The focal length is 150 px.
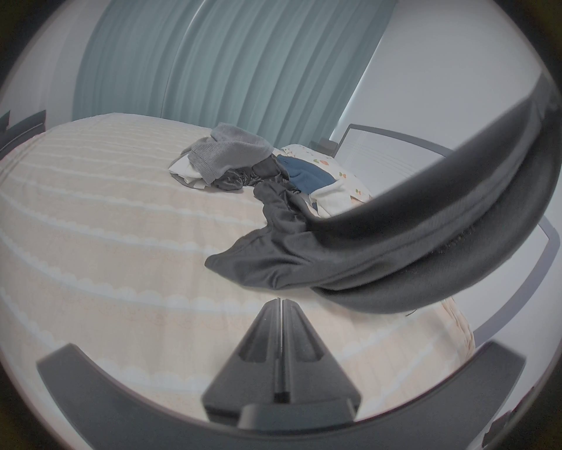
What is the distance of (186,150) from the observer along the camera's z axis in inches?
13.98

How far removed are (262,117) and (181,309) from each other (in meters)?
1.560

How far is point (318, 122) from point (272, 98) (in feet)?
1.697

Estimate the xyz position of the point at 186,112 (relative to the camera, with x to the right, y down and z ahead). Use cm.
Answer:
(-88.9, -105.7, 108.0)

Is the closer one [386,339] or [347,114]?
[386,339]

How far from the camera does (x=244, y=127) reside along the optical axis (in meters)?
1.272

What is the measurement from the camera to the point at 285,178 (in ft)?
1.423

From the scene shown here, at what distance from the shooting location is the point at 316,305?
18.8 centimetres

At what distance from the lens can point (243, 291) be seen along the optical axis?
0.559 ft

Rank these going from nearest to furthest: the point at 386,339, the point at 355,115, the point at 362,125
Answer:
1. the point at 386,339
2. the point at 362,125
3. the point at 355,115

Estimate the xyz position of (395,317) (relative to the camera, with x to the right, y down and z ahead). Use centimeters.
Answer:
(20.9, 16.9, 20.8)

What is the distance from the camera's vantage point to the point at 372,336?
16.9cm

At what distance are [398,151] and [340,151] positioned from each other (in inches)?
22.29

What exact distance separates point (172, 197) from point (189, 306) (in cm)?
20.9

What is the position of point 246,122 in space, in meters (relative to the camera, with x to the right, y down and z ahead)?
(-0.322, -0.961, 1.247)

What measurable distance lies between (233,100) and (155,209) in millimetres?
1435

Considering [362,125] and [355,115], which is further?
[355,115]

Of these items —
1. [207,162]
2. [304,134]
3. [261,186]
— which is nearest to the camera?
[207,162]

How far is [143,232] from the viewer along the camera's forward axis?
16.6cm

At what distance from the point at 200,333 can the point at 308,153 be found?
917mm

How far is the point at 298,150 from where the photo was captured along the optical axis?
3.083 ft

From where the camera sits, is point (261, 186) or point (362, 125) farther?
point (362, 125)

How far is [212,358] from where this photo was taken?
4.00 inches
